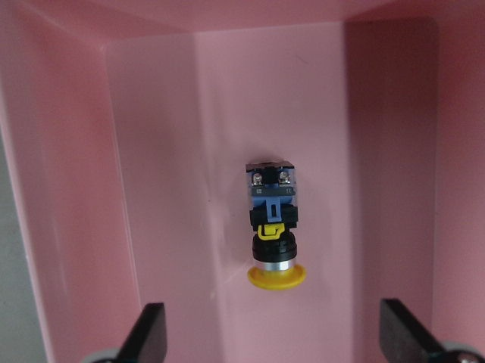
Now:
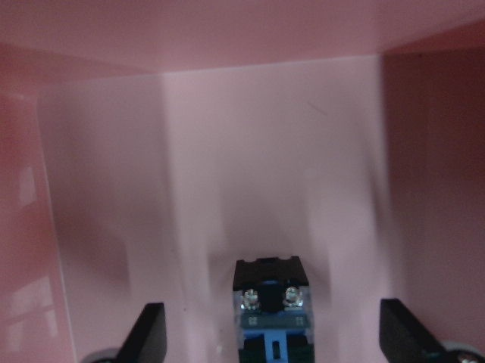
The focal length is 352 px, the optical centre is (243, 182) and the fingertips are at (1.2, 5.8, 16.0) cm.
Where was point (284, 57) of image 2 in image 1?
[279, 23]
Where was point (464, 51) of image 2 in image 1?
[400, 20]
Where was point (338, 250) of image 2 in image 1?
[313, 156]
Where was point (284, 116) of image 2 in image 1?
[279, 64]
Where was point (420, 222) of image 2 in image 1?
[370, 138]
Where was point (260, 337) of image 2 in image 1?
[263, 202]
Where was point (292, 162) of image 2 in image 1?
[284, 96]
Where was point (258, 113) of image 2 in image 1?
[261, 62]
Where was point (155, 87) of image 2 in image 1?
[189, 43]
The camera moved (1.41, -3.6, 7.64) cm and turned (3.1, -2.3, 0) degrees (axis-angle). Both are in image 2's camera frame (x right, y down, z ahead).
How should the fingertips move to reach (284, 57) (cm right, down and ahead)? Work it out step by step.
Match in image 1: (279, 23)
Lens distortion: small, but the point shifts too little to triangulate reliably
Depth by eye: about 15.2 cm
Right of the camera = (x - centre x) * depth / focal length = (284 - 243) * 15.2 / 352 = 1.8 cm
Down from the camera = (y - centre y) * depth / focal length = (57 - 182) * 15.2 / 352 = -5.4 cm
Offset = (right, down, depth) - fingertips = (1.8, -5.4, 15.2) - (1.2, 5.8, 16.0) = (0.6, -11.2, -0.8) cm
Would closing now pinch that exact spot? no
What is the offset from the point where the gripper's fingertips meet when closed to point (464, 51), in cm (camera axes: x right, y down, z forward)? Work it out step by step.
Match in image 1: (400, 20)
Lens distortion: small
Corrected for the turn = (400, 20) rotated by (-3.1, 2.3, 0) degrees = (413, 40)
Parallax in x = 413 - 464 = -51 px
Pixels from centre = 413 - 243 = 170 px
Depth = (focal length * move right - pixels from centre * move ahead) / parallax = (352 * 1.41 - 170 * 7.64) / (-51) = (496.32 - 1298.8) / (-51) = -802.48 / (-51) = 15.7 cm
Right of the camera = (x - centre x) * depth / focal length = (464 - 243) * 15.7 / 352 = 9.9 cm
Down from the camera = (y - centre y) * depth / focal length = (51 - 182) * 15.7 / 352 = -5.8 cm
Offset = (right, down, depth) - fingertips = (9.9, -5.8, 15.7) - (1.2, 5.8, 16.0) = (8.7, -11.6, -0.3) cm
Would closing now pinch that exact spot? no
